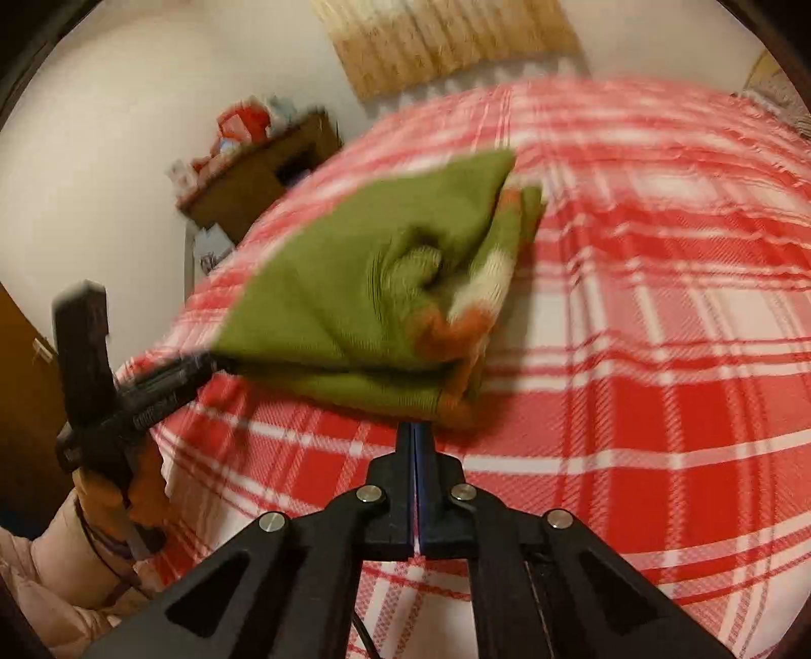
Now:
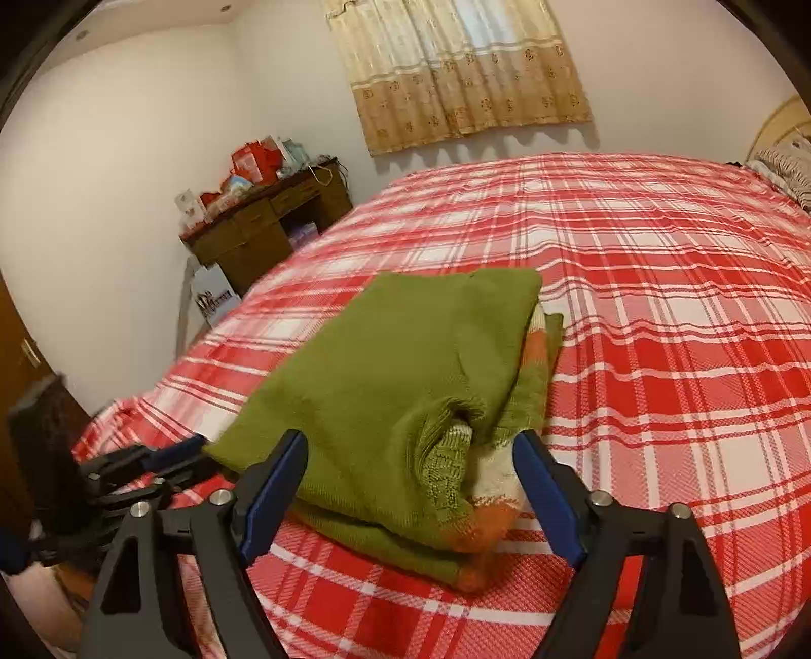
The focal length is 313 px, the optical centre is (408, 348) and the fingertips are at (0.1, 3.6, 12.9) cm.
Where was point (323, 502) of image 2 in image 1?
[306, 354]
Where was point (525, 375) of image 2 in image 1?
[498, 220]
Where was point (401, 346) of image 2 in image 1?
[381, 218]
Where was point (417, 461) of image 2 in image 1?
[381, 277]
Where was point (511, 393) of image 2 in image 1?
[486, 235]
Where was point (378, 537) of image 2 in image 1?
[360, 384]
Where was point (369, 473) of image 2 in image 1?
[341, 307]
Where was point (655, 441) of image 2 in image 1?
[646, 282]
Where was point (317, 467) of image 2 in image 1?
[297, 324]
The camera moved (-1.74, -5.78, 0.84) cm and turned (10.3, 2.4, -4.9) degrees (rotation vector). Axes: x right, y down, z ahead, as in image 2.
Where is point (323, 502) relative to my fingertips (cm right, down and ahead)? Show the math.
Match in image 1: (306, 354)
Lens distortion: too large to triangulate
Estimated depth ≈ 15.2 cm
Right of the camera ≈ -4.6 cm
Down from the camera ≈ 8.5 cm
From the fingertips = (right, down, depth) - fingertips = (-4.6, 8.5, 15.2) - (0.1, 3.6, 12.9) = (-4.7, 4.9, 2.3) cm
Would the fingertips close on that exact spot? no
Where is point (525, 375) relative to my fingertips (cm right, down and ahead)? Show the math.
Match in image 1: (498, 220)
Lens distortion: too large to triangulate
Estimated depth ≈ 18.2 cm
Right of the camera ≈ 7.2 cm
Down from the camera ≈ 1.7 cm
From the fingertips = (right, down, depth) - fingertips = (7.2, 1.7, 18.2) - (0.1, 3.6, 12.9) = (7.1, -1.9, 5.3) cm
Would the fingertips close on that exact spot? no
